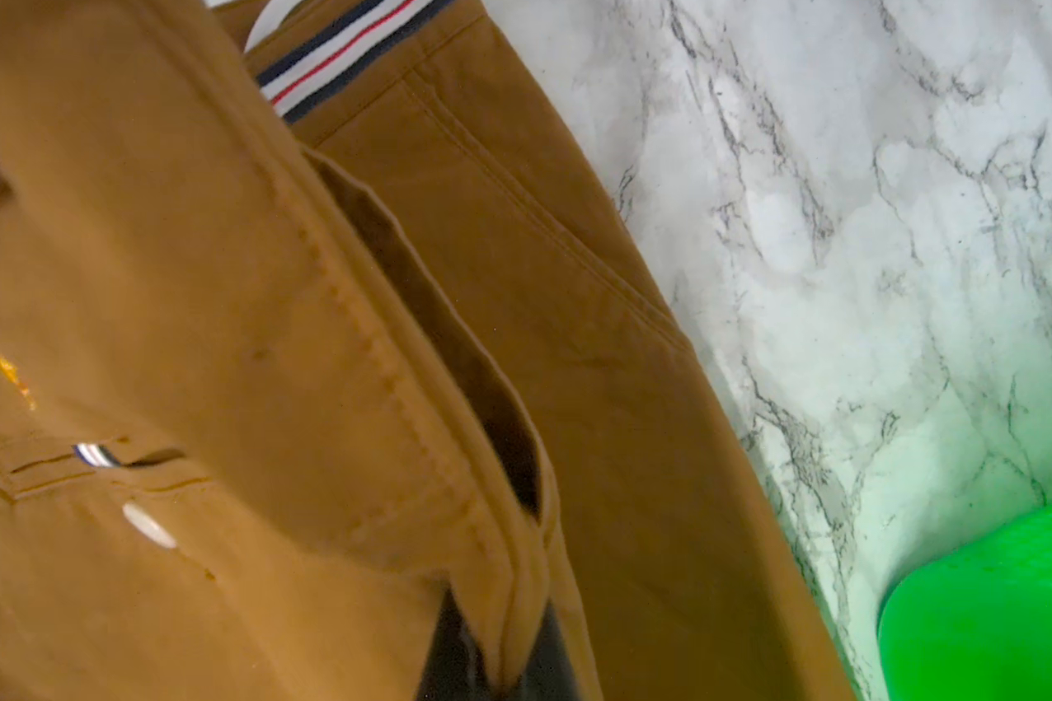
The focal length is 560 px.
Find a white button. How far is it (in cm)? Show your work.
Position in the image: (138, 516)
Edges: (124, 505), (172, 548)
Apparent span = √((172 − 124)² + (548 − 505)²) = 64 px
Physical span ≈ 2.0 cm
Distance from the camera = focal length × physical span / apparent span = 560 × 2.0 / 64 = 17.5 cm
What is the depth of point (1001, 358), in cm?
26.7
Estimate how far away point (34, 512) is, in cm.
18.2
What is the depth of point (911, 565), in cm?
25.7
